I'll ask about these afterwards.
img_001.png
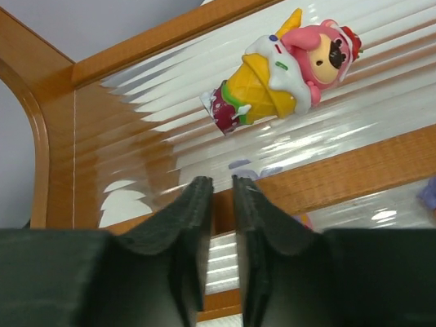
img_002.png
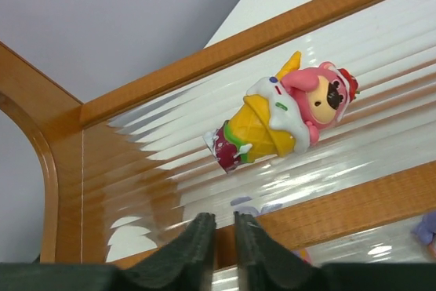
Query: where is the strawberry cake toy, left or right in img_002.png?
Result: right
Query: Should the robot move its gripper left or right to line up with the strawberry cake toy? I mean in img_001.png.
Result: right
